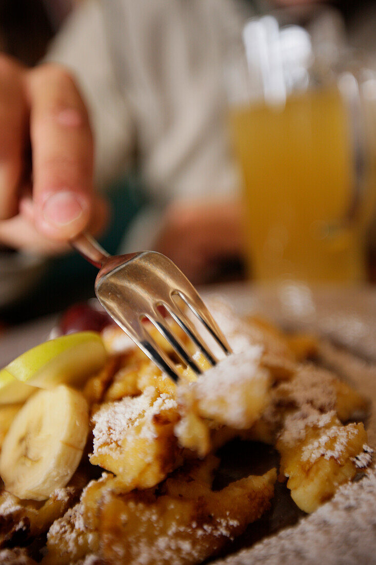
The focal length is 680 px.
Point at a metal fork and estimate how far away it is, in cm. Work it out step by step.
Pixel: (144, 298)
Edges: (78, 236), (215, 362)
Span in pixels = sqrt((215 - 78)^2 + (362 - 236)^2) = 186 px
Real span: about 5.6 cm
Depth = focal length * real span / span in pixels = 680 * 5.6 / 186 = 20.5 cm
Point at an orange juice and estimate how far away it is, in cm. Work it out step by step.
Pixel: (298, 187)
Edges: (288, 97), (313, 281)
Span in pixels = sqrt((313 - 288)^2 + (281 - 97)^2) = 186 px
Real span: about 11.0 cm
Depth = focal length * real span / span in pixels = 680 * 11.0 / 186 = 40.2 cm
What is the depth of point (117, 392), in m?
0.209
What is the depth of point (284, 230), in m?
0.417
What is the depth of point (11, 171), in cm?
23.4
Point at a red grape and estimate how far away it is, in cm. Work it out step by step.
Pixel: (83, 319)
Edges: (60, 321), (111, 318)
Span in pixels = sqrt((111 - 60)^2 + (321 - 318)^2) = 51 px
Real span: about 2.2 cm
Depth = focal length * real span / span in pixels = 680 * 2.2 / 51 = 29.3 cm
